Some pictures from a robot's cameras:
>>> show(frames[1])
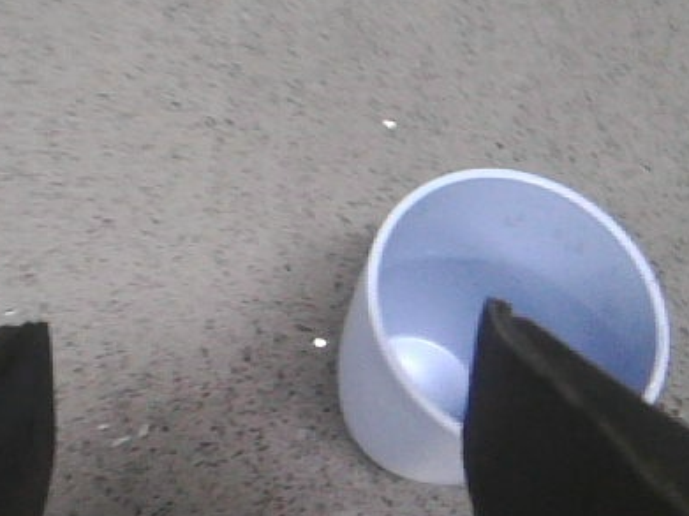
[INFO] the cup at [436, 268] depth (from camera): 30 centimeters
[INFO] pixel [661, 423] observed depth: 9 centimeters
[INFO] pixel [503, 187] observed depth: 25 centimeters
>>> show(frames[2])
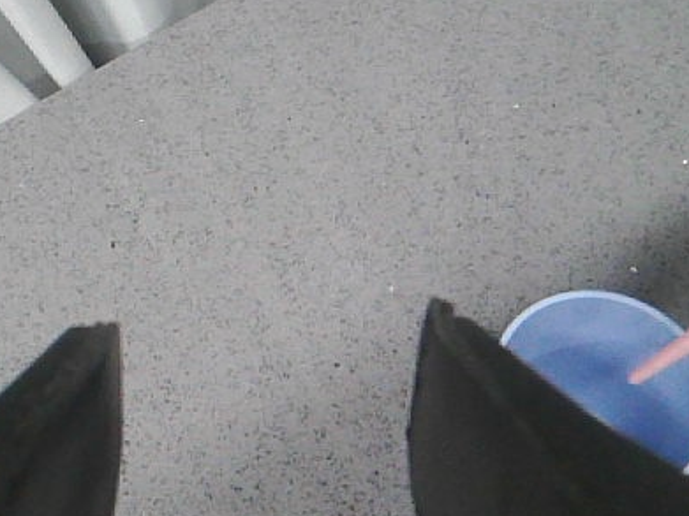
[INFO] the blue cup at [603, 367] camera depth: 40 centimeters
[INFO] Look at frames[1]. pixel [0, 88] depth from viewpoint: 35 centimeters
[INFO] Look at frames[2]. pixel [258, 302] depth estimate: 49 centimeters
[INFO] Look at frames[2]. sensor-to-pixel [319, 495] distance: 44 centimeters
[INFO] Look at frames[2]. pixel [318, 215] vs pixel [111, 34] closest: Pixel [318, 215]
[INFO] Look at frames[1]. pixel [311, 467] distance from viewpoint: 31 centimeters
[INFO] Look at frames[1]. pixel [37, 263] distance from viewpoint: 32 centimeters
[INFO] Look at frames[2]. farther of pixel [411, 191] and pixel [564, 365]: Pixel [411, 191]
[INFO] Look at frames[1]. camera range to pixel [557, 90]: 40 centimeters
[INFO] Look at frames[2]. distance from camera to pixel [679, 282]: 46 centimeters
